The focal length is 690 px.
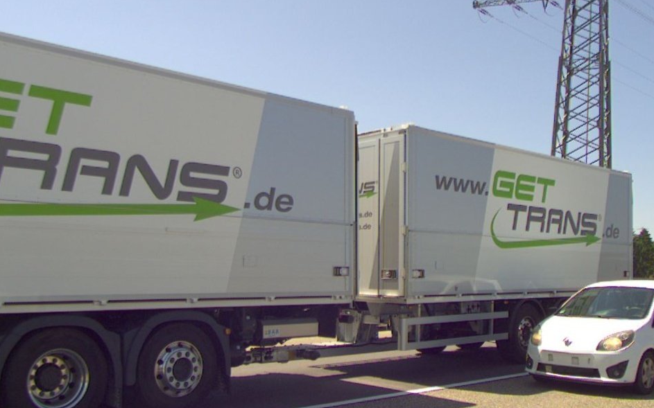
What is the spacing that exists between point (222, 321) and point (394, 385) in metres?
2.67

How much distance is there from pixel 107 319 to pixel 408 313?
5.69m

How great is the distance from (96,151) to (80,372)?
2.17 meters

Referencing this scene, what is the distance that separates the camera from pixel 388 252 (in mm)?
10183

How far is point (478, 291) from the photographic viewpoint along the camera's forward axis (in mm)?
10917

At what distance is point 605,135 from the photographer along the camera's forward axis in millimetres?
76986

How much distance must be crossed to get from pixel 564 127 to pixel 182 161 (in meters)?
78.2

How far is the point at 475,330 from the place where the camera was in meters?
12.7

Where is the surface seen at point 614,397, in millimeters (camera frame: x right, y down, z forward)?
(3588, 2325, 8504)

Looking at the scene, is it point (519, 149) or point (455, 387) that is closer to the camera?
point (455, 387)

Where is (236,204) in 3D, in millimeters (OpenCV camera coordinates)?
(-1051, 17, 7949)

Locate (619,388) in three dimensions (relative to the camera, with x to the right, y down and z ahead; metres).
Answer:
(3.93, 2.40, 9.15)

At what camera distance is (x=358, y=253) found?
911 cm

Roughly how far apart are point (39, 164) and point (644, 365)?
7575 millimetres

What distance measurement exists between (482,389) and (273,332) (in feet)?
9.54

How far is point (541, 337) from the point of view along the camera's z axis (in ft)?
32.0

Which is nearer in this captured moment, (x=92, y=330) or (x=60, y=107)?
(x=60, y=107)

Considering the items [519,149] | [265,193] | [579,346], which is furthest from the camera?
[519,149]

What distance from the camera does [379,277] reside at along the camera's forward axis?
1021cm

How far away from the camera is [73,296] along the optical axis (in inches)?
258

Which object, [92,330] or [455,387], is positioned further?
[455,387]

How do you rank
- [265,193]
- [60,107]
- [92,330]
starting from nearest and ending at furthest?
[60,107], [92,330], [265,193]

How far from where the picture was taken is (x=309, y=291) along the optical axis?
857 centimetres
